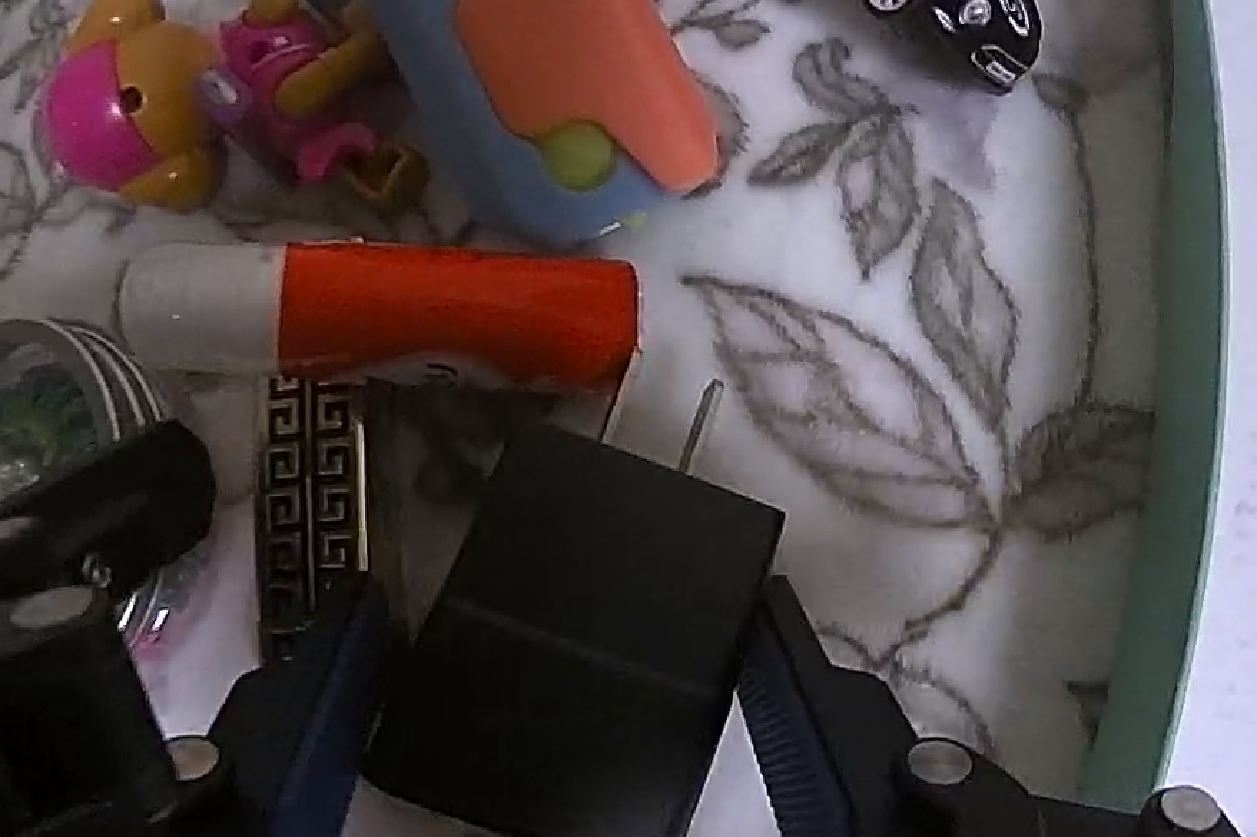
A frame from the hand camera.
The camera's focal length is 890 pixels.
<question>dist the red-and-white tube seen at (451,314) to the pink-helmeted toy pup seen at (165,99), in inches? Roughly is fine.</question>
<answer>about 3 inches</answer>
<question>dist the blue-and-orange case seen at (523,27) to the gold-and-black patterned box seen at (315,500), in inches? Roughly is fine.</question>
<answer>about 3 inches</answer>
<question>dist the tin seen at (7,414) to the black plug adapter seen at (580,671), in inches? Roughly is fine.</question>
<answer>about 4 inches</answer>
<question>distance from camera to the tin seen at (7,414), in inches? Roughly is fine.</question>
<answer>about 5 inches</answer>
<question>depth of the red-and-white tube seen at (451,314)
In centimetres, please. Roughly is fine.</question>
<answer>about 12 centimetres</answer>
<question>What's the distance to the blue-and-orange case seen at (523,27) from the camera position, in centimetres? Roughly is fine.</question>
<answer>about 13 centimetres</answer>
